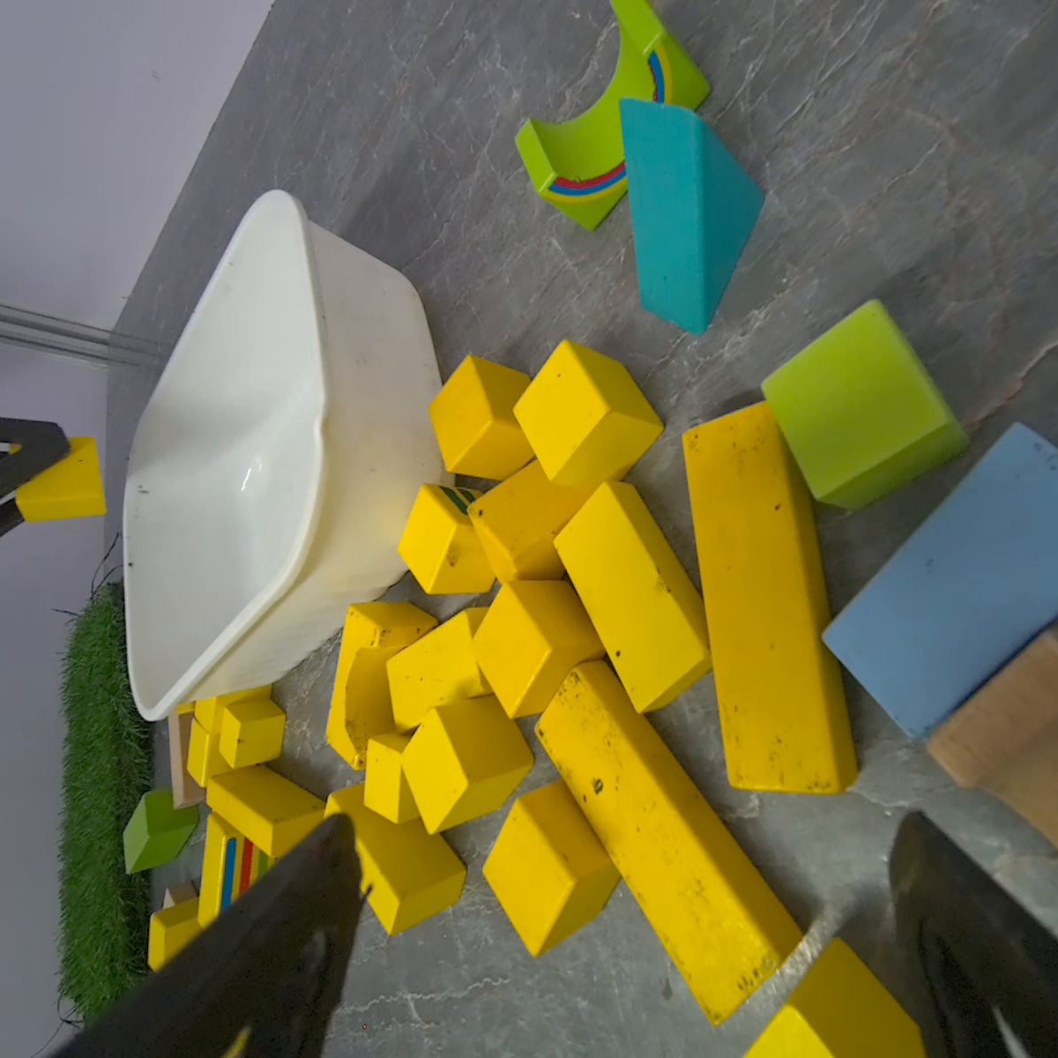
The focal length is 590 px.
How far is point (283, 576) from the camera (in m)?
0.210
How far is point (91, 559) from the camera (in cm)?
68.0
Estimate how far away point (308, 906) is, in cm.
8.4
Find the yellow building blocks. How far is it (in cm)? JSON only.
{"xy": [635, 596], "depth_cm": 17.7}
